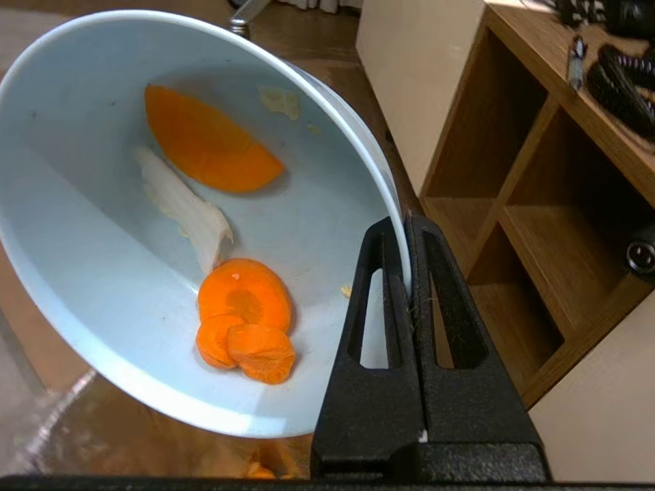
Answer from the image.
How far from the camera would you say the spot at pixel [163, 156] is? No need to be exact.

16 cm.

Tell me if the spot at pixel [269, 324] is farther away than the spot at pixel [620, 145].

Nope.

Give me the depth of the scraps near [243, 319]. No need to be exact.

16 cm.

